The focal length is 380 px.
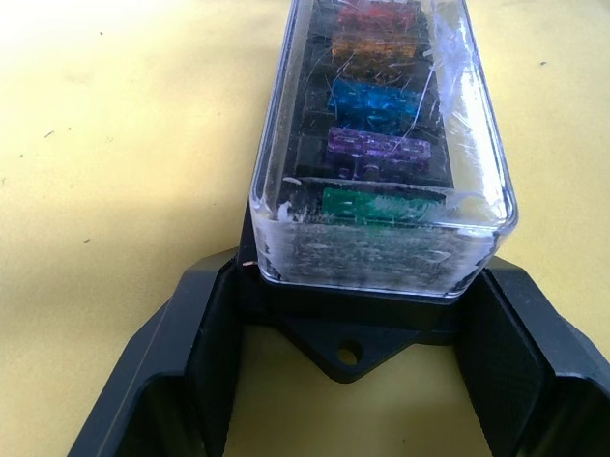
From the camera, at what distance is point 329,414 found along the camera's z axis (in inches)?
3.25

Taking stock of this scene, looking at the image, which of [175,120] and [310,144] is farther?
[175,120]

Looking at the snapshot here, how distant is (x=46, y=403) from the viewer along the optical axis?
8.1 centimetres

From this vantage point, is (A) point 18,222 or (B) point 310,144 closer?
(B) point 310,144

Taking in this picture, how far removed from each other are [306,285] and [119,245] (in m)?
0.060

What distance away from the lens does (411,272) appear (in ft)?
0.223

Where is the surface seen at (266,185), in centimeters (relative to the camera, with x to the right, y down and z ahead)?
(-0.6, -0.7, 6.3)

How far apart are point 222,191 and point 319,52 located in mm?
49

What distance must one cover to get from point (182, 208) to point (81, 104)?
6.8 cm

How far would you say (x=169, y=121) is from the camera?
0.134 metres

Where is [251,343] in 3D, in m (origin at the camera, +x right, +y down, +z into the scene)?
(-0.012, 0.026, 0.087)

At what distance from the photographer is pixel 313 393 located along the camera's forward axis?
0.085 meters

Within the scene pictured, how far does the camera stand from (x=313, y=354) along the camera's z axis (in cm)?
8.0

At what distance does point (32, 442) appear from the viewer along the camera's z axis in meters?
0.077

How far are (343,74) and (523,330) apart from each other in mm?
61

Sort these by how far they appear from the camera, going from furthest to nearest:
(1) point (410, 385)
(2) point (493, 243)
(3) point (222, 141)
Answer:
(3) point (222, 141) > (1) point (410, 385) > (2) point (493, 243)

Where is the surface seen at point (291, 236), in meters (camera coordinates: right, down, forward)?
(-0.002, 0.001, 0.063)

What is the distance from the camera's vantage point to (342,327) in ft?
0.258

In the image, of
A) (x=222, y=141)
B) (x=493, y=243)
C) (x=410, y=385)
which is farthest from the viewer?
(x=222, y=141)

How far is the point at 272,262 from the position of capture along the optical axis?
0.068 m

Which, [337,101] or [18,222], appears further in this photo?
[18,222]

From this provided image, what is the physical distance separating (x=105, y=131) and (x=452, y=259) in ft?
0.400

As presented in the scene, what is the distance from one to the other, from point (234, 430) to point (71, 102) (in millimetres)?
130
